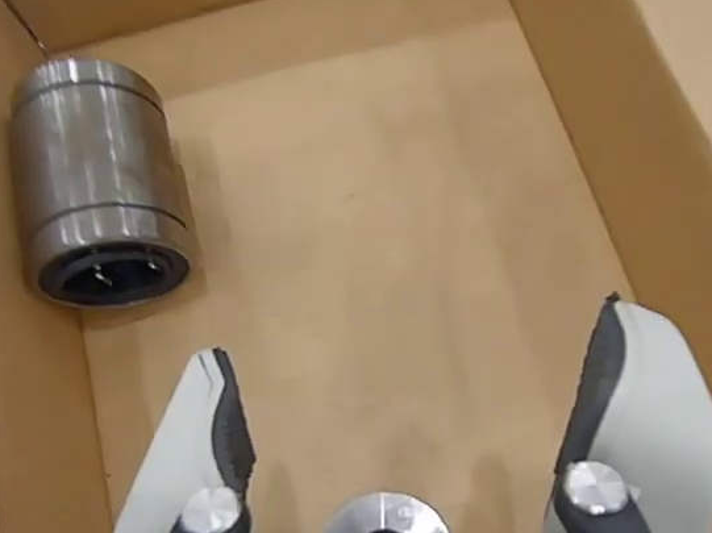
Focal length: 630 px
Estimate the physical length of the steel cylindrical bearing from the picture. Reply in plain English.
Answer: 3.3 inches.
